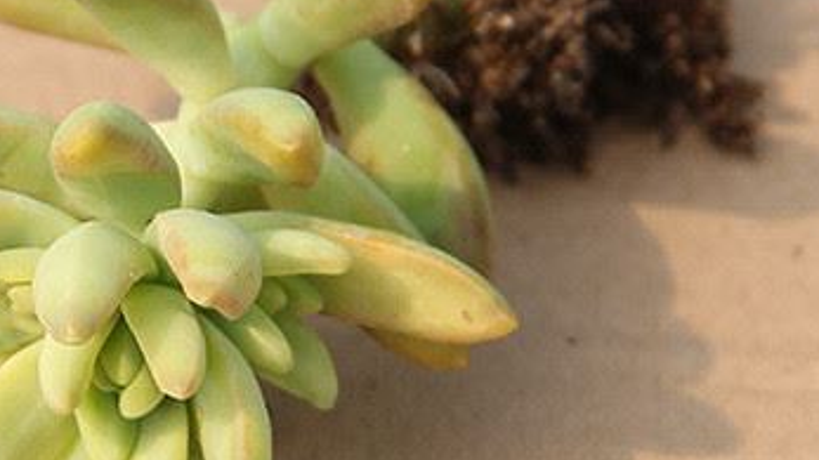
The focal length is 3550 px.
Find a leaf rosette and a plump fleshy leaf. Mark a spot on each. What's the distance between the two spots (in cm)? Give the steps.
Leaf rosette: at (164, 241), depth ≈ 29.6 cm
Plump fleshy leaf: at (404, 286), depth ≈ 30.6 cm
Gap in the image plane ≈ 2.1 cm
Depth gap = 30.6 − 29.6 = 1.0 cm
Straight-line distance = √(gap in the image plane² + depth gap²) = √(2.1² + 1.0²) = 2.3 cm
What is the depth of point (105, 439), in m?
0.299
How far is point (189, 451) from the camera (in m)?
0.303
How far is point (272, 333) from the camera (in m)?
0.301
